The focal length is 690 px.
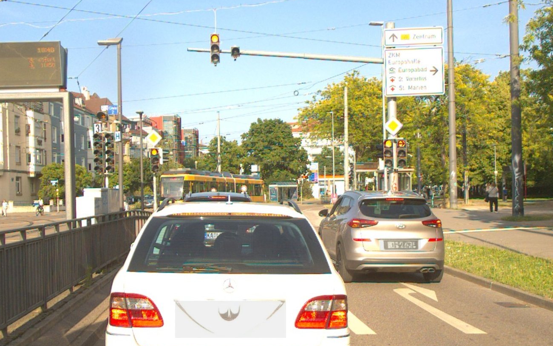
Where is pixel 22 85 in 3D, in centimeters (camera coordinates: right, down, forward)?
(-365, -119, 973)

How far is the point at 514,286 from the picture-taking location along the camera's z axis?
11.4m

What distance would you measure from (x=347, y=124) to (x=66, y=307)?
6496 centimetres

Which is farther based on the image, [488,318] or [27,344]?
[488,318]

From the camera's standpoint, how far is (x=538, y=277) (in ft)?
38.4

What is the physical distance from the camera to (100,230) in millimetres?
11288

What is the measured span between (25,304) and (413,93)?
15.9 m

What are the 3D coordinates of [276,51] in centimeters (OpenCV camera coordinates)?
(-3, -345, 2068)

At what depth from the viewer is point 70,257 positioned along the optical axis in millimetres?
8906

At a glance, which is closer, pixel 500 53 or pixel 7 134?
pixel 500 53

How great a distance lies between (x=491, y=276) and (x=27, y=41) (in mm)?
8611

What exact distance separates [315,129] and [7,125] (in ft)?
113

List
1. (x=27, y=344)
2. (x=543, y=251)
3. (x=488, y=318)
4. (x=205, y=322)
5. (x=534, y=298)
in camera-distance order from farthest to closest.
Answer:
1. (x=543, y=251)
2. (x=534, y=298)
3. (x=488, y=318)
4. (x=27, y=344)
5. (x=205, y=322)

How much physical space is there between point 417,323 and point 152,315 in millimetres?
5006

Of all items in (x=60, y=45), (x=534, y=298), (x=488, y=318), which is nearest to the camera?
(x=488, y=318)

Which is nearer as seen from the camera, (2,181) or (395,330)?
(395,330)

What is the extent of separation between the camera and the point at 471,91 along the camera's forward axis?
52.6 m

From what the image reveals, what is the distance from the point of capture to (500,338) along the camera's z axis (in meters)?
7.72

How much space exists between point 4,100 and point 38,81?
0.56 meters

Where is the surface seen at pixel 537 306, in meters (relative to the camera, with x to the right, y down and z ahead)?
(3.77, 1.84, 10.08)

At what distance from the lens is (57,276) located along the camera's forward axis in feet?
27.0

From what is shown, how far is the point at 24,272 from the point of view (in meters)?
6.83

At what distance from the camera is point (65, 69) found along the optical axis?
10.00 meters
